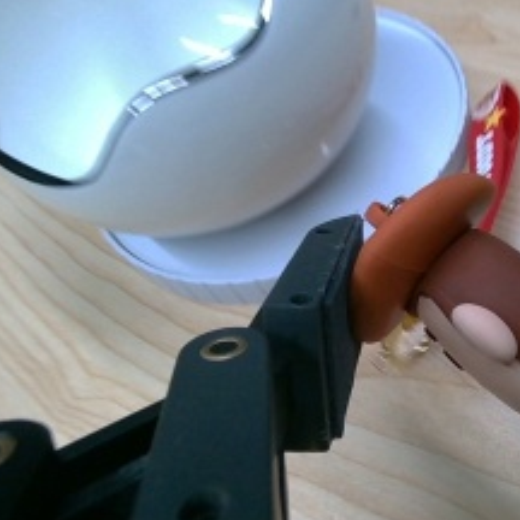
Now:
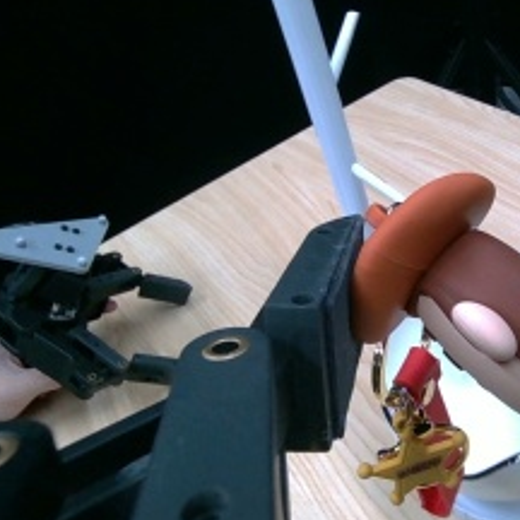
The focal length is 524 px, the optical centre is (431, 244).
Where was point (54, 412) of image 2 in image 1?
out of view
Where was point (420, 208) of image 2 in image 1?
moved
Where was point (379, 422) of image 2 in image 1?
[80, 211]
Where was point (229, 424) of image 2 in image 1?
on the gripper
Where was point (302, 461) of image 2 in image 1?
out of view
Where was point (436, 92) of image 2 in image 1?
out of view
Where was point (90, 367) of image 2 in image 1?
out of view
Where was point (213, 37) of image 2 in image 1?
out of view
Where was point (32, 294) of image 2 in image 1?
out of view
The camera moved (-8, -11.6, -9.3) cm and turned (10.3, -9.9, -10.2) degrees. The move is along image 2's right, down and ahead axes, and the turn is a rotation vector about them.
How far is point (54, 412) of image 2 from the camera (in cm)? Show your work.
Same point in image 1: out of view, so can't triangulate
Estimated depth ≈ 40.4 cm
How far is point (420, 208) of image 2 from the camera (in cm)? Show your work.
Same point in image 1: it moved, so can't triangulate
Estimated depth ≈ 9.3 cm
